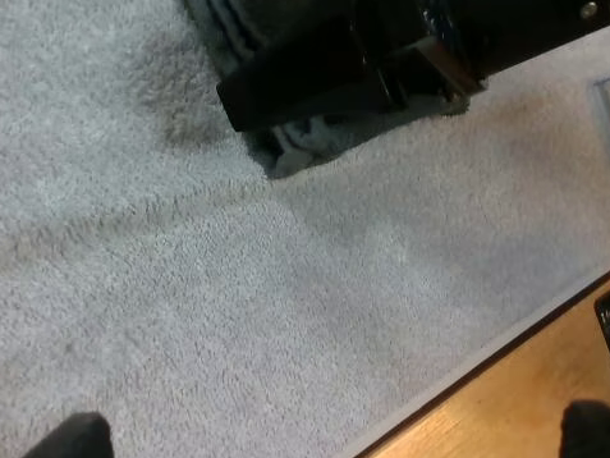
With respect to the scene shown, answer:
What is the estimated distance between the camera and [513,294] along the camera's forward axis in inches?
18.87

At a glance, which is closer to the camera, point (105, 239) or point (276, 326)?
point (105, 239)

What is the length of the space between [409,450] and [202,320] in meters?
0.133

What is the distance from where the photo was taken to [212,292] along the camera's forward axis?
1.126 feet

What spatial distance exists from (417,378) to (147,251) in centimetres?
16.6

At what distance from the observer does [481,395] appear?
43.2 centimetres

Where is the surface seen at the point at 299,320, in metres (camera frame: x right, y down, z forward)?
(-0.002, 0.044, 0.371)

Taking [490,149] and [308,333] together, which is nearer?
[308,333]

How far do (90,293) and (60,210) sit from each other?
0.113 feet

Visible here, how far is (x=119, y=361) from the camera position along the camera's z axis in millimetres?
310

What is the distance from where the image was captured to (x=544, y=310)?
49.5 cm

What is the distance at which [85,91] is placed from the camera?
0.322 meters

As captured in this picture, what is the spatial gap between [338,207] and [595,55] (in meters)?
0.310

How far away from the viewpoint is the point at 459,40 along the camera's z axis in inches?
10.28

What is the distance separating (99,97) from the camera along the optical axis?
326 mm

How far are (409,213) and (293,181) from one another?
8.3 centimetres

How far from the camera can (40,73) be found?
0.311 metres

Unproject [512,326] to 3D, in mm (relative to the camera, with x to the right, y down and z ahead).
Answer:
(125, 59, 471)

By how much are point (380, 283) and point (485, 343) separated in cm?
8.6

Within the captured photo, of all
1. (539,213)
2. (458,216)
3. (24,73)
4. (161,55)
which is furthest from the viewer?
(539,213)

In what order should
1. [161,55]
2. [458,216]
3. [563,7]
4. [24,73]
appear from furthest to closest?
[458,216] → [161,55] → [24,73] → [563,7]

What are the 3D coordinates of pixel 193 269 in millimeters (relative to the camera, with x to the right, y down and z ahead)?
(-48, 18, 339)

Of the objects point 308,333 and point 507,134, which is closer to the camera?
point 308,333
